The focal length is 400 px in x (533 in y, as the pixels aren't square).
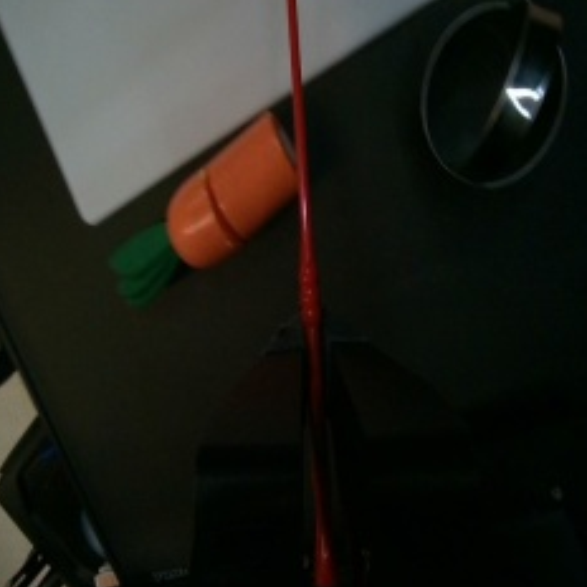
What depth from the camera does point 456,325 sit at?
0.21 m

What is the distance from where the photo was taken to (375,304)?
8.65 inches

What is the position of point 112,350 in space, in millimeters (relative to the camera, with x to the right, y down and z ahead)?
(-123, 29, 268)

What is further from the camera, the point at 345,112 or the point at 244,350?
the point at 244,350

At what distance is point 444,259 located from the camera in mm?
205

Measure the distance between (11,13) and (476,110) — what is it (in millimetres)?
258

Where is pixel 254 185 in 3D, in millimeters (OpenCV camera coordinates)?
(-19, -38, 189)

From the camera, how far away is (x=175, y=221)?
20.2cm

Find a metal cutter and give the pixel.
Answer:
[504,92]

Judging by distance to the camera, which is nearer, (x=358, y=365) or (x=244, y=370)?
(x=358, y=365)

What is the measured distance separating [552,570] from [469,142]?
6.68 inches

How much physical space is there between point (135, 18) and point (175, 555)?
27.9 centimetres

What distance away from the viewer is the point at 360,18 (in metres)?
0.19

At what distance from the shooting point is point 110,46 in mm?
217

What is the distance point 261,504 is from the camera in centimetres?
7.0

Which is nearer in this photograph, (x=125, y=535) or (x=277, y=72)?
(x=277, y=72)

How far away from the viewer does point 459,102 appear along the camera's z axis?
184 millimetres

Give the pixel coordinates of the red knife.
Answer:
(309, 292)

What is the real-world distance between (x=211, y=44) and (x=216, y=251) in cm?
8.1
